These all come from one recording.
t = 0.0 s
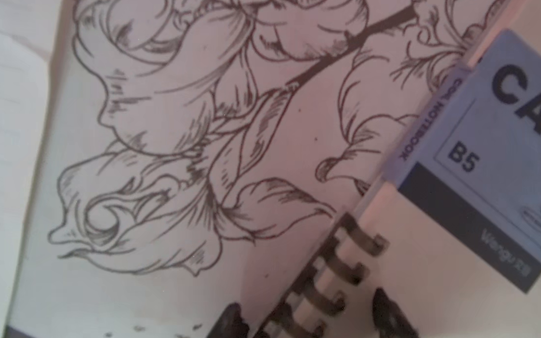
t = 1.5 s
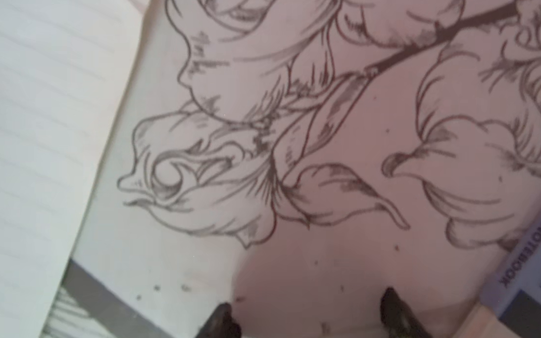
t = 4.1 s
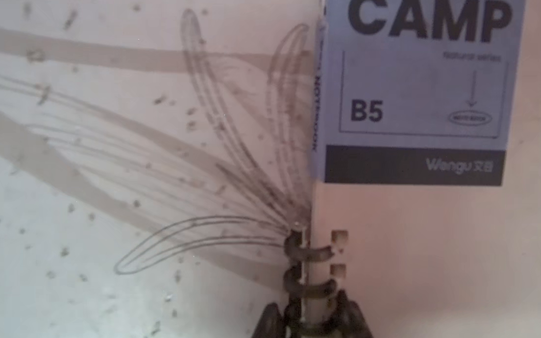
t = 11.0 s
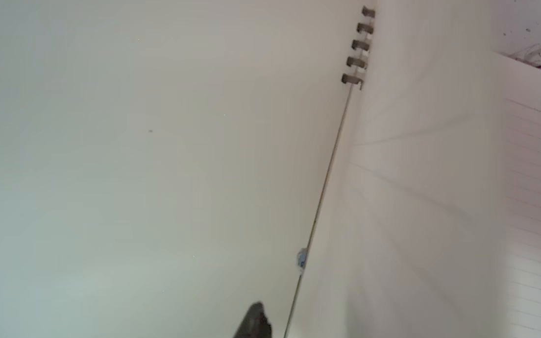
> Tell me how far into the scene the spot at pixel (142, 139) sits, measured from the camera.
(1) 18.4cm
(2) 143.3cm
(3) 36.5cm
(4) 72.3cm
1
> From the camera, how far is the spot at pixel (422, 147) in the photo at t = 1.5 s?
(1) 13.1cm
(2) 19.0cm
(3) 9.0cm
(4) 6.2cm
3
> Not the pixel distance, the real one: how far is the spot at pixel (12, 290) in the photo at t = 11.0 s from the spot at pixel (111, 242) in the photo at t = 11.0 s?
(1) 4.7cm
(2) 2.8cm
1
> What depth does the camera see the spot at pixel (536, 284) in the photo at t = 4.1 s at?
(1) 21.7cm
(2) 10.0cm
2
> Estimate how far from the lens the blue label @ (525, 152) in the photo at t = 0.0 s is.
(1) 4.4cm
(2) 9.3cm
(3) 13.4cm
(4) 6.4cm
2
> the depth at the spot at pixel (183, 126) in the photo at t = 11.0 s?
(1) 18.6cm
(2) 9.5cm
1
